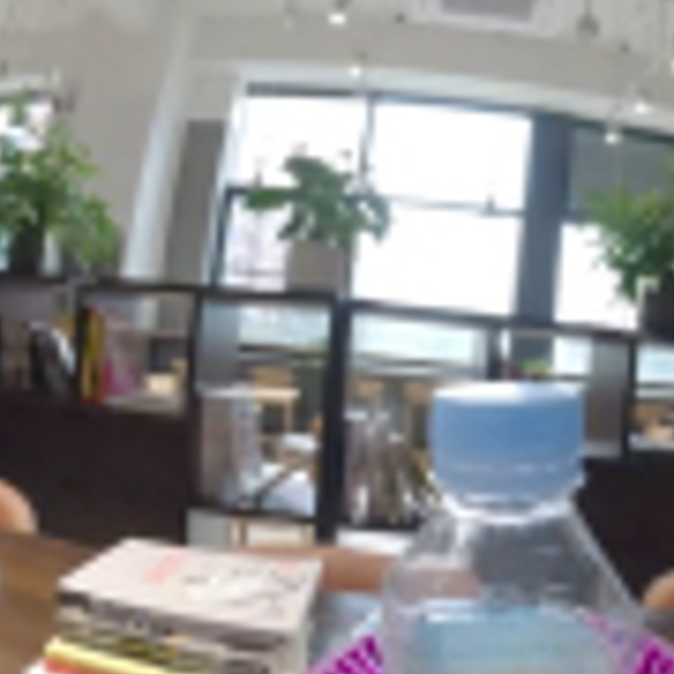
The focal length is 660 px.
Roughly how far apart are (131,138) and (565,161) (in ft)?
14.274

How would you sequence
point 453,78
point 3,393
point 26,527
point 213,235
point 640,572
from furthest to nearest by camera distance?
point 213,235 > point 453,78 > point 3,393 > point 640,572 > point 26,527

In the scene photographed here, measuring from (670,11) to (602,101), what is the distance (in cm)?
126.6

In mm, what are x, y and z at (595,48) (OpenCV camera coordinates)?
(2367, -2858, 5586)

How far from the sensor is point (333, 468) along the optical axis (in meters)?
1.597

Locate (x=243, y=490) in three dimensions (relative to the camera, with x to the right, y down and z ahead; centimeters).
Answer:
(-27.2, 41.8, 178.2)

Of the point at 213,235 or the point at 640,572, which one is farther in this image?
the point at 213,235

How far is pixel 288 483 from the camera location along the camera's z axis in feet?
6.444

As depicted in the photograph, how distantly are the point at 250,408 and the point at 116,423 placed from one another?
0.398 meters

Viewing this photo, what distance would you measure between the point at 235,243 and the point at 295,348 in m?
1.400

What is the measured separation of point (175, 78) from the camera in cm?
621.5

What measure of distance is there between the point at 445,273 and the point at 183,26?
3730mm

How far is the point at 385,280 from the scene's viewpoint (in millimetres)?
6453

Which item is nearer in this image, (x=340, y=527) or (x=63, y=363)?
(x=340, y=527)

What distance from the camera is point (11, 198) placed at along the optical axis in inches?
71.23

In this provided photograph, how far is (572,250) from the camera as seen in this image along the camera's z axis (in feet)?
20.255

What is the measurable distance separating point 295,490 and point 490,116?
215.45 inches

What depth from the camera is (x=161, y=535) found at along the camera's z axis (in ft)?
5.637

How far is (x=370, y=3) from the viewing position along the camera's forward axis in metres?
5.592

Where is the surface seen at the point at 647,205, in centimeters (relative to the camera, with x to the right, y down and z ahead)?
(86.3, -38.3, 168.2)

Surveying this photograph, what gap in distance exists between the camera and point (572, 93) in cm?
567.3

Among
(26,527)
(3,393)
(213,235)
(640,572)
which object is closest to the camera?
(26,527)
